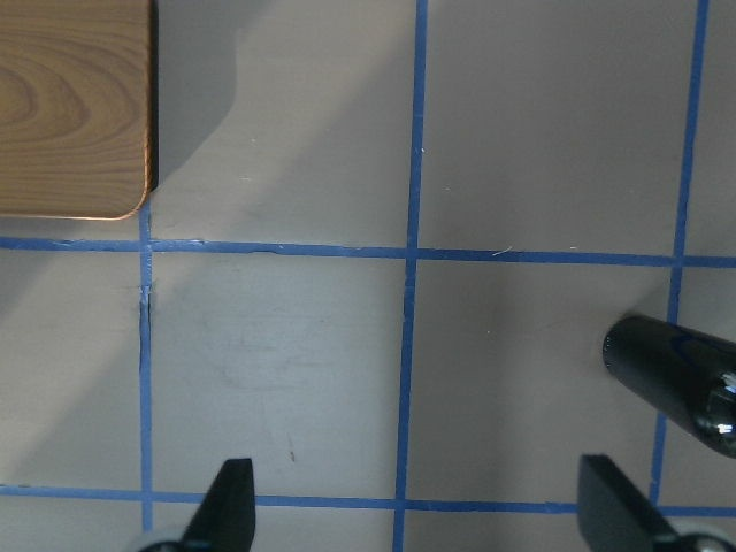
Please tell me the depth of point x=393, y=393 as seen from the camera. [centimeters] Digits only.
49.3
Report the depth value at point x=613, y=159. [centimeters] Digits only.
47.1
How much is the distance from point x=474, y=334 to point x=101, y=274? [centimeters] Digits only.
34.3
Are the camera and point x=535, y=150 less than 20 cm apart? (Y/N)
N
If you measured straight from point x=372, y=122 to point x=393, y=393 with a ruler, what would you get? [centimeters] Digits only.
24.7
please estimate depth for point x=101, y=274
[centimeters] Digits only.
48.2
Tell me the distance from the camera to point x=372, y=122. [centimeters] Digits only.
46.8
What's the depth to point x=66, y=222? [centimeters] Digits only.
47.7
